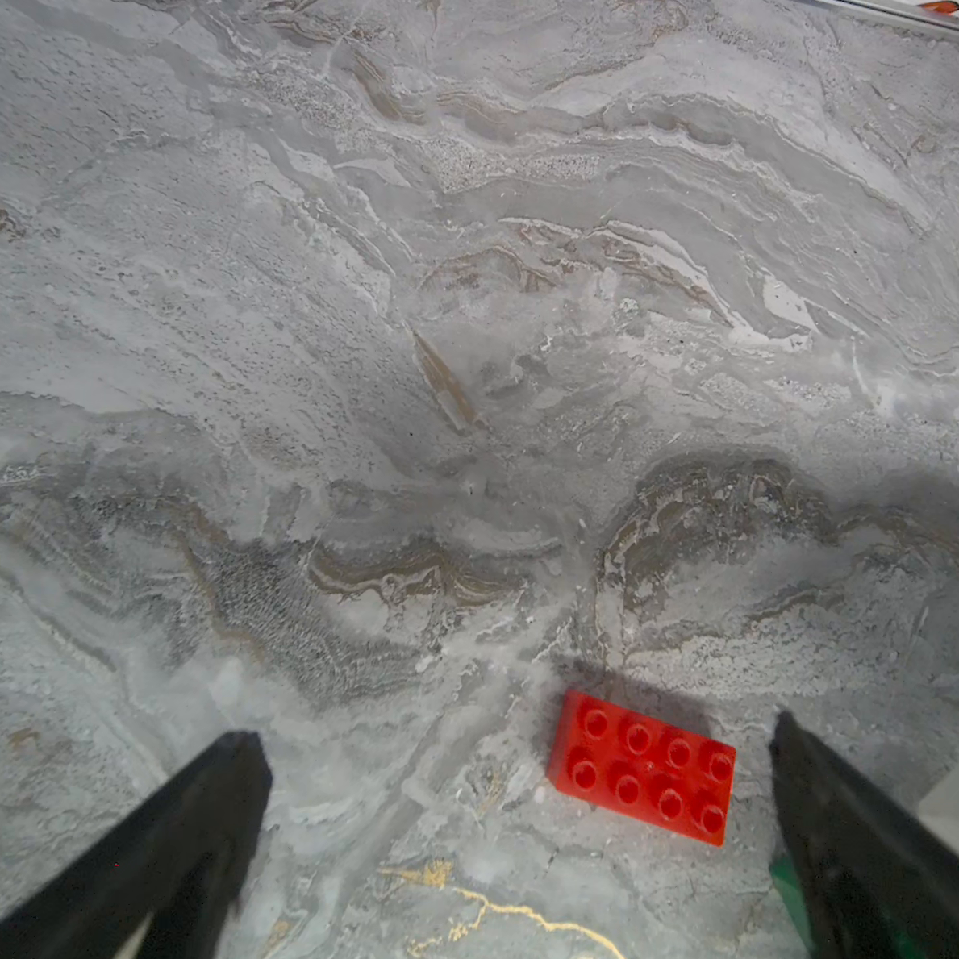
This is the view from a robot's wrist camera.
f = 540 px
What would a ruler say the red brick is, lengthwise in centimetres?

6.8 cm

